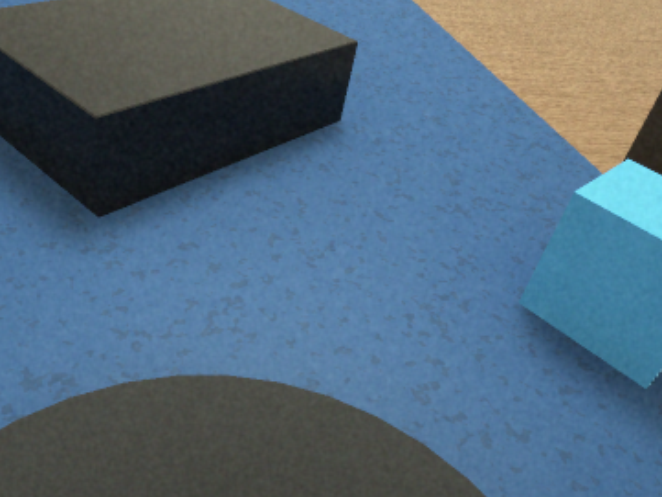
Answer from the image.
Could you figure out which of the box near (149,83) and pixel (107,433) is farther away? Of the box near (149,83) and pixel (107,433), the more remote from the camera is the box near (149,83).
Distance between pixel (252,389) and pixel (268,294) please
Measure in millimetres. distance from pixel (252,389) to pixel (268,294) is roughly 71 millimetres
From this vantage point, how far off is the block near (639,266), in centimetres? The block near (639,266) appears at a camera distance of 28.2 centimetres.
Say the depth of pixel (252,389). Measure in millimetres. The depth of pixel (252,389) is 234 millimetres.
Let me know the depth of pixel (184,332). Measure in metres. Looking through the camera, pixel (184,332) is about 0.270 metres away.
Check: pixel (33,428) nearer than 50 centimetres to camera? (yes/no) Yes
